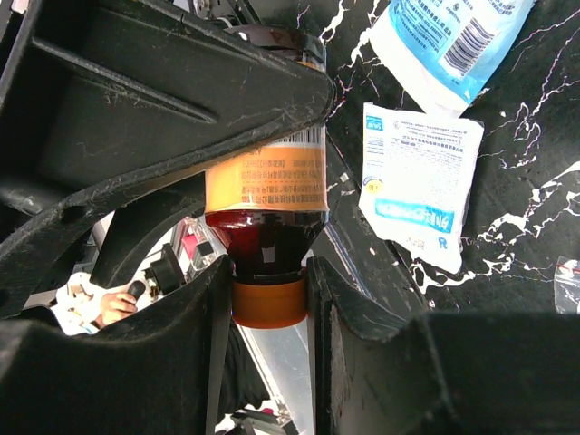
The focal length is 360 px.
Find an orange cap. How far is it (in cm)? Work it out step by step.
Pixel: (260, 307)
Endpoints: (232, 305), (305, 301)
Apparent span = √((305 - 232)² + (305 - 301)²) = 73 px
True span ≈ 2.6 cm
Distance from the camera = focal length × true span / apparent span = 360 × 2.6 / 73 = 12.8 cm
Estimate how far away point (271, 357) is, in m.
0.693
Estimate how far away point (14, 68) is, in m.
0.089
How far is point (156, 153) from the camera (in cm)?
10.4
